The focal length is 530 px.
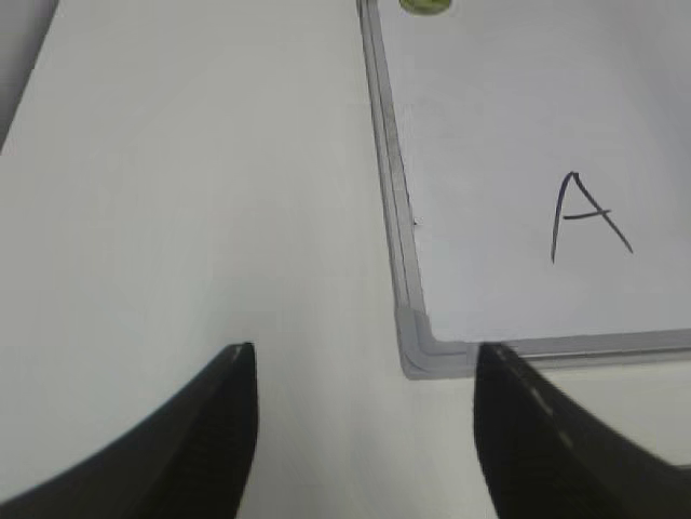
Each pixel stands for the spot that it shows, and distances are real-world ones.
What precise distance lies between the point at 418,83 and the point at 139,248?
0.287 metres

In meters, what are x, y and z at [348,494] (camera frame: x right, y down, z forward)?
(0.001, 0.145, 0.308)

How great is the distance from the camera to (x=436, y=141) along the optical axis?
457 millimetres

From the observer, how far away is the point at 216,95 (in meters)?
0.503

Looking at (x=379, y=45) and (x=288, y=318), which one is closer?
(x=288, y=318)

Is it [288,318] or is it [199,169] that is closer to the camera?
[288,318]

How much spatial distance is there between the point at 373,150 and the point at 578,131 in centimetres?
17.5

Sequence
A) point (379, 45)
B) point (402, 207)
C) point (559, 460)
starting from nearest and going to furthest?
point (559, 460), point (402, 207), point (379, 45)

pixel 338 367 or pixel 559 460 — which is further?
pixel 338 367

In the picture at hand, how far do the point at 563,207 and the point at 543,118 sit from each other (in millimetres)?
97

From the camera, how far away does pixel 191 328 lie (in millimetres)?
370

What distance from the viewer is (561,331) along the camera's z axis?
0.356 meters

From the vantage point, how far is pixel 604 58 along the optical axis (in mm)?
507

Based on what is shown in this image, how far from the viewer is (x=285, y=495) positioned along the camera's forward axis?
1.013 feet

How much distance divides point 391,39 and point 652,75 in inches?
9.64

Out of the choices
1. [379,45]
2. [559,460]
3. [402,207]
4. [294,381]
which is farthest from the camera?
[379,45]

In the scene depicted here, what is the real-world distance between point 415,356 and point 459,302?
54mm

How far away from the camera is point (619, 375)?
1.125ft

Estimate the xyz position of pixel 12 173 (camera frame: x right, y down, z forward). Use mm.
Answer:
(-284, -58, 457)

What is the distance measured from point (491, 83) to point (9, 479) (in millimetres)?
476

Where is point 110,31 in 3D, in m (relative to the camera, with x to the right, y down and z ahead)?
(-0.247, -0.220, 0.563)

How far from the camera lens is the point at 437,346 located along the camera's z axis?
1.148 ft

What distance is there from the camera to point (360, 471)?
0.315 m
